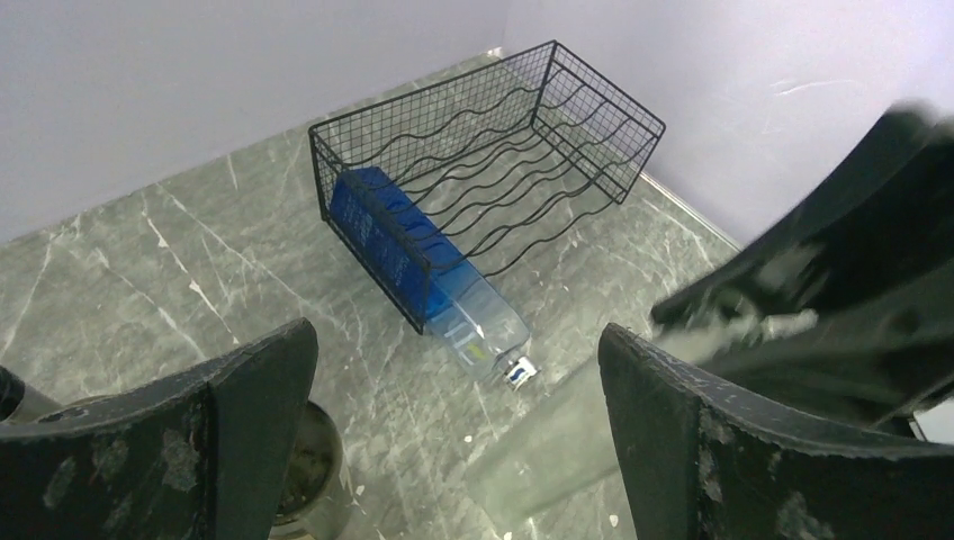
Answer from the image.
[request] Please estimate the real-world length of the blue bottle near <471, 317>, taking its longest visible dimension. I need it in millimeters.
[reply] 306 millimeters.
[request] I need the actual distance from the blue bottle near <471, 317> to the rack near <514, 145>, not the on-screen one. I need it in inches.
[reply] 13.8 inches.
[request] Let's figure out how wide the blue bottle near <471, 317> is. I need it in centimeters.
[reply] 8.1 centimeters.
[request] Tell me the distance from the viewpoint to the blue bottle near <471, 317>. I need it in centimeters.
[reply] 49.8 centimeters.
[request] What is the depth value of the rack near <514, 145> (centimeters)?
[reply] 74.5 centimeters.
